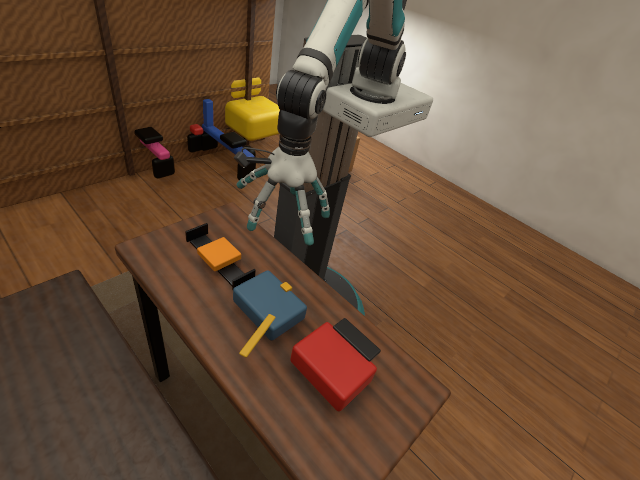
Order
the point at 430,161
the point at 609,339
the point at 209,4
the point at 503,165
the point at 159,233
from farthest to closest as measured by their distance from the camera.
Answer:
the point at 430,161 > the point at 503,165 > the point at 209,4 > the point at 609,339 > the point at 159,233

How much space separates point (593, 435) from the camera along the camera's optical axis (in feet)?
6.095

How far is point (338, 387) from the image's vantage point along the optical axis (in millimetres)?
851

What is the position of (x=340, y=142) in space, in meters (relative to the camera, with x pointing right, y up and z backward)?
(0.076, 0.361, -1.376)

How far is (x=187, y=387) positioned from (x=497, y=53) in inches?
124.65

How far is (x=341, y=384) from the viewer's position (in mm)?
858

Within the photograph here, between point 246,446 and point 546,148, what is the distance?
295.6 cm

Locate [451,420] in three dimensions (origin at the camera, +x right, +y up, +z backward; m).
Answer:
(0.634, -0.870, -1.792)

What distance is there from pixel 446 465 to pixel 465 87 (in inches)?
112.36

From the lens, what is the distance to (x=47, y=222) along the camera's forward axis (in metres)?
2.317

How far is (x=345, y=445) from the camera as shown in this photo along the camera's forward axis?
2.743 ft

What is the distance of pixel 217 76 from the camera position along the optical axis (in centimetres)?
287.6

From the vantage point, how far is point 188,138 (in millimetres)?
2959

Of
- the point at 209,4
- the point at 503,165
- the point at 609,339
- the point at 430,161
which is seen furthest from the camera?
the point at 430,161

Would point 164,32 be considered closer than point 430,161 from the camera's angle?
Yes

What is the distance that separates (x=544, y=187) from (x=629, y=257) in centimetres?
78.7

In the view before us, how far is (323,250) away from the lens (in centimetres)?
176.9

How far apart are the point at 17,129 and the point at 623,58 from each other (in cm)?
378.3

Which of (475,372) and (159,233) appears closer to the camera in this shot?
(159,233)

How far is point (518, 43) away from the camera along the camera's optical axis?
2.794 metres

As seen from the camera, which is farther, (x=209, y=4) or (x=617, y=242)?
(x=617, y=242)

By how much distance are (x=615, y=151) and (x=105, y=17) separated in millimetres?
3412

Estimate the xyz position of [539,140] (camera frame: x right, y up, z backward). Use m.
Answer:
(1.734, 0.786, -2.936)
